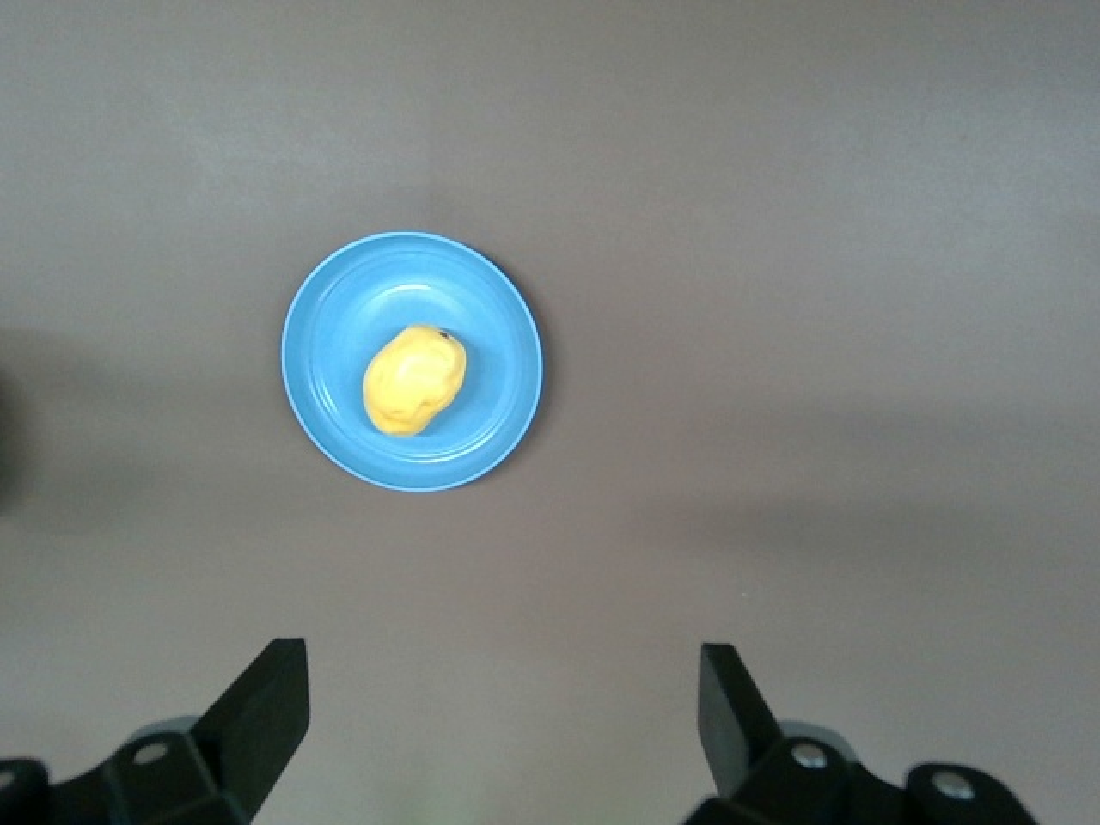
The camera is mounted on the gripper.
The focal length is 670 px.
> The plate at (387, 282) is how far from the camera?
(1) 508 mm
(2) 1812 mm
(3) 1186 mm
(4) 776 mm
(1)
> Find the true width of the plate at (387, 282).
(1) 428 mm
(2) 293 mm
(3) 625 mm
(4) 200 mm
(4)
